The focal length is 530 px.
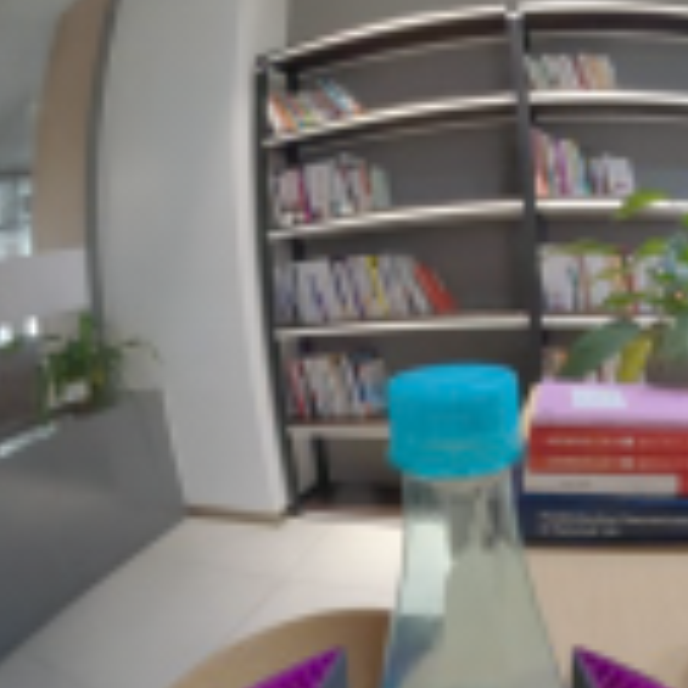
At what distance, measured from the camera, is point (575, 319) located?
1.68m

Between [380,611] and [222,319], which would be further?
[222,319]

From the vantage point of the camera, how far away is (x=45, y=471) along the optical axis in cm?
179.0

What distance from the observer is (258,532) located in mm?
2213

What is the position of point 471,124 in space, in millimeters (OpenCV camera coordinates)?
(474, -925, 2026)

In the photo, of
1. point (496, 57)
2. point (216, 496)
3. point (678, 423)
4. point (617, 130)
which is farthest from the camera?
point (216, 496)

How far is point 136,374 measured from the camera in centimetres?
252.1

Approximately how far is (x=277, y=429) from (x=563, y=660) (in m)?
2.08

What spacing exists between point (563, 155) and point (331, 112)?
3.112 feet

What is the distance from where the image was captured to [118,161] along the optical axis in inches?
94.24

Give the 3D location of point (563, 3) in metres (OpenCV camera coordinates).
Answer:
(0.698, -1.329, 1.547)

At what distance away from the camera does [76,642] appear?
148.1 centimetres

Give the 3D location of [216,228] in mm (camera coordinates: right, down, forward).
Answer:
(-549, -500, 2176)

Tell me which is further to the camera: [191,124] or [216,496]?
[216,496]

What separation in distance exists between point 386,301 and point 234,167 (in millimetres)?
855

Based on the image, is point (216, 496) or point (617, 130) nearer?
point (617, 130)

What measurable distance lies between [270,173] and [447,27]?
3.125ft

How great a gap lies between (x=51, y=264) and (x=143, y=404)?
861 millimetres

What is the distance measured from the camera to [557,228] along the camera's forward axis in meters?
1.95

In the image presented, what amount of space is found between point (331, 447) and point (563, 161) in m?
1.67

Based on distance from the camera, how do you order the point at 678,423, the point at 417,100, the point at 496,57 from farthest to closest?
the point at 417,100 > the point at 496,57 > the point at 678,423

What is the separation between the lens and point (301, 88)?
2.33m

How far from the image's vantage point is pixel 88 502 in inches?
77.14
